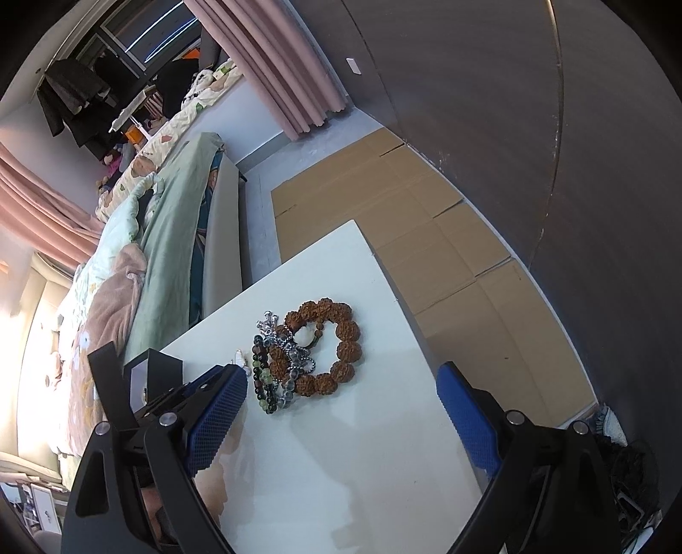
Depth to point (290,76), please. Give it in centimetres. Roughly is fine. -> Somewhere near 104 centimetres.
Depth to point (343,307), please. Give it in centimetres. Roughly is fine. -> Somewhere near 23 centimetres.
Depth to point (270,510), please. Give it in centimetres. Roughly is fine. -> Somewhere near 19 centimetres.
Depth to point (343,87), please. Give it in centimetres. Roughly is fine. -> Somewhere near 128 centimetres.
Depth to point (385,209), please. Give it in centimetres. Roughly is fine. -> Somewhere near 90 centimetres.
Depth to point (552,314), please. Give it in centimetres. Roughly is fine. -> Somewhere near 51 centimetres.
